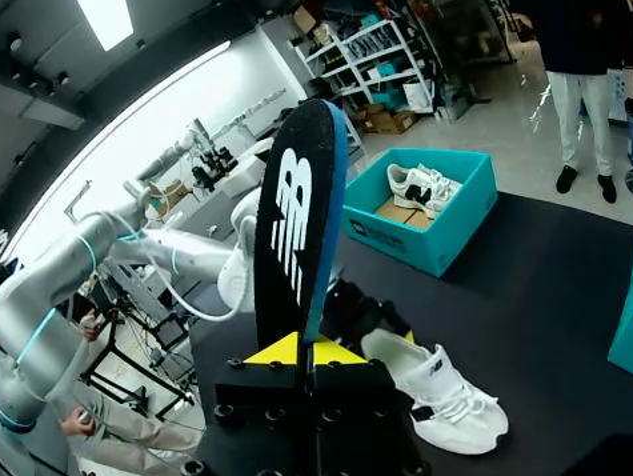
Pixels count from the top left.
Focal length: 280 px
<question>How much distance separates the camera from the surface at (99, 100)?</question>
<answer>About 3064 mm</answer>
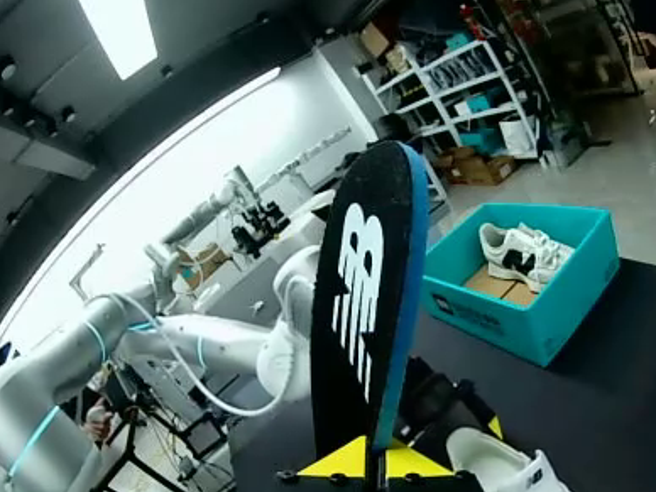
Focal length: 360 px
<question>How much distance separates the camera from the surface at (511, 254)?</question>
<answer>About 697 mm</answer>
